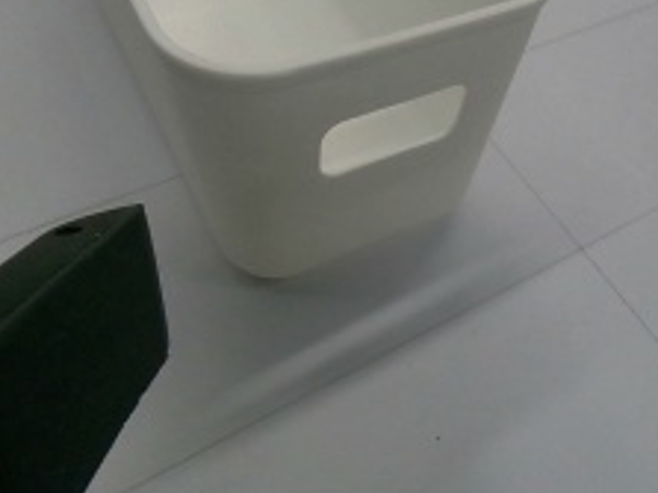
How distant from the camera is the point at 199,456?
0.596ft

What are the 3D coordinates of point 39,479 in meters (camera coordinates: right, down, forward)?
(-0.030, 0.024, 0.070)

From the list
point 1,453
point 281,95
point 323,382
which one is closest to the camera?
point 1,453

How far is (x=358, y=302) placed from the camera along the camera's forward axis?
8.19 inches

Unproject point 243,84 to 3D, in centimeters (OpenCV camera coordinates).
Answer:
(-1.6, -3.2, 13.1)

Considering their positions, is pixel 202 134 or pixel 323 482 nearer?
pixel 202 134

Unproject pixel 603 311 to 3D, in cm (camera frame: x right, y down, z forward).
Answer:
(9.3, 2.2, 20.5)

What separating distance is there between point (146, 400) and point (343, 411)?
56 mm

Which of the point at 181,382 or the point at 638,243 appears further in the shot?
the point at 638,243

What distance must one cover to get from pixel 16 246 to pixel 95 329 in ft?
0.51

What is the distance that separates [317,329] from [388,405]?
0.03 m

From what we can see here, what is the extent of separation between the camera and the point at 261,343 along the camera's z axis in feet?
0.66

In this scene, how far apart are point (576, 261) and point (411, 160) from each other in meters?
0.08

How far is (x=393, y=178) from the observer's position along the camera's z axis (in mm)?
181

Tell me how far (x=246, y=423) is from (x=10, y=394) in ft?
0.41

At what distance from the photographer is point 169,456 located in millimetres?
182

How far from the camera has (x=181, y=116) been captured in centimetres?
15.3

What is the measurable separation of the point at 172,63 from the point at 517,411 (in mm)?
133

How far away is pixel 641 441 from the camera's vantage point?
7.12 inches

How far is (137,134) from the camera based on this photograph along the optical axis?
0.809 feet

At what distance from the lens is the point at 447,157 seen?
7.29 inches

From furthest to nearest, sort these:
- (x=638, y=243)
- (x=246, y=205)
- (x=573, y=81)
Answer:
(x=573, y=81) → (x=638, y=243) → (x=246, y=205)

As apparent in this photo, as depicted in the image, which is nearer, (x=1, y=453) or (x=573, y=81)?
(x=1, y=453)
